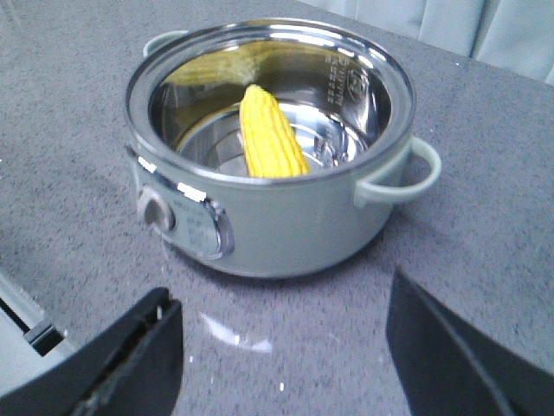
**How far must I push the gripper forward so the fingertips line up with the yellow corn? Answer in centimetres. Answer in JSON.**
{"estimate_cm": 27.5}

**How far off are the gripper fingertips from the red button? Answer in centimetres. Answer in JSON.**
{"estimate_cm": null}

